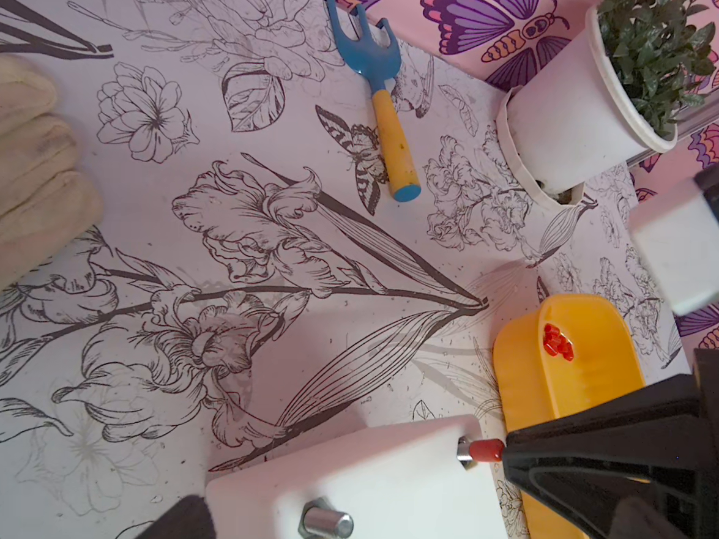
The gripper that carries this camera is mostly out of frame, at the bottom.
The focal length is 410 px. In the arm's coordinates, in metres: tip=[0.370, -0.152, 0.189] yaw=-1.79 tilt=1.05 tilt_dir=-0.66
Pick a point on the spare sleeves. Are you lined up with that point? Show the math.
Spare sleeves: at (557, 341)
Where the gripper would land if lowered vertically: (297, 512)
Offset right in the image ~ 0.320 m
Offset up in the image ~ 0.145 m
Image right, in the arm's axes = (cos(yaw), sin(yaw)) = (cos(-1.79), sin(-1.79)) = (-0.217, -0.976)
Image up, in the arm's axes = (-sin(yaw), cos(yaw)) = (0.976, -0.217)
Move = offset right * image right + offset up * image up = 0.320 * (-0.217, -0.976) + 0.145 * (0.976, -0.217) = (0.072, -0.344) m
Target = tip + move = (0.370, -0.152) + (0.072, -0.344) = (0.442, -0.496) m
Length of the move = sqrt(0.072**2 + (-0.344)**2) = 0.351 m
Lined up (within 0.02 m)? 0.351 >= 0.02, so no
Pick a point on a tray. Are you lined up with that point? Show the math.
Tray: at (520, 385)
Where the gripper would land if lowered vertically: (297, 512)
Offset right in the image ~ 0.219 m
Offset up in the image ~ 0.083 m
Image right, in the arm's axes = (cos(yaw), sin(yaw)) = (cos(-1.79), sin(-1.79)) = (-0.217, -0.976)
Image up, in the arm's axes = (-sin(yaw), cos(yaw)) = (0.976, -0.217)
Move = offset right * image right + offset up * image up = 0.219 * (-0.217, -0.976) + 0.083 * (0.976, -0.217) = (0.033, -0.232) m
Target = tip + move = (0.370, -0.152) + (0.033, -0.232) = (0.403, -0.384) m
Length of the move = sqrt(0.033**2 + (-0.232)**2) = 0.234 m
Lined up (within 0.02 m)? 0.234 >= 0.02, so no
